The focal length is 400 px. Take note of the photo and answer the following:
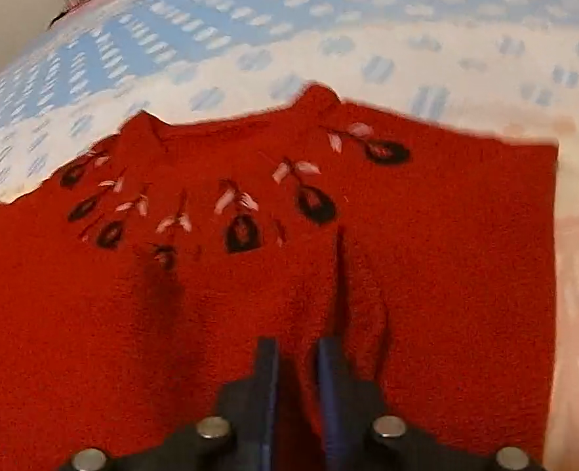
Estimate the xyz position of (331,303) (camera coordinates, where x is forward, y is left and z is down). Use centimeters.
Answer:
(14.5, -1.5, 2.4)

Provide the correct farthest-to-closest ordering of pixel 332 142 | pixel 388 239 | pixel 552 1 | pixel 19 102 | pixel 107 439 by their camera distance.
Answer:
pixel 19 102, pixel 552 1, pixel 332 142, pixel 388 239, pixel 107 439

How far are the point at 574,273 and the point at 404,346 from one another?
7.8 cm

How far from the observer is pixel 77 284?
0.191 meters

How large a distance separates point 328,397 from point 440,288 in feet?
0.236

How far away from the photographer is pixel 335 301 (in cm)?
14.7

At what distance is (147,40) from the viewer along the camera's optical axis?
1.487ft

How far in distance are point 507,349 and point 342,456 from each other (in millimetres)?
80

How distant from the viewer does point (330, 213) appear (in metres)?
0.185

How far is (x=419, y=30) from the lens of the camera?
0.284 meters

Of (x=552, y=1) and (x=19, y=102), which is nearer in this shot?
(x=552, y=1)

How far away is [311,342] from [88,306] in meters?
0.111

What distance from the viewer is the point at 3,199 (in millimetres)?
297

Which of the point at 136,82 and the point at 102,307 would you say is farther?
the point at 136,82

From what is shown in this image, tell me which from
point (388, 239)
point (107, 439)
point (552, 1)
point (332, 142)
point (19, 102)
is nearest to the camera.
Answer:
point (107, 439)

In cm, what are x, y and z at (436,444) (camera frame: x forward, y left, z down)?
(6.8, -2.9, 4.1)

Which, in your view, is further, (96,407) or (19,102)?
(19,102)

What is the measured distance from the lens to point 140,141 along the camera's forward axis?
26.6 centimetres

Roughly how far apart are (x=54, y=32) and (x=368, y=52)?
40.17 inches

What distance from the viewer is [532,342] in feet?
0.387

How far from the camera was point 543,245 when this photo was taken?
0.460ft

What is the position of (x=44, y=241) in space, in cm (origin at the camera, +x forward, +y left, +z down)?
(23.3, 16.1, 0.3)

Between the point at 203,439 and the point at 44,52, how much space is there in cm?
94.9
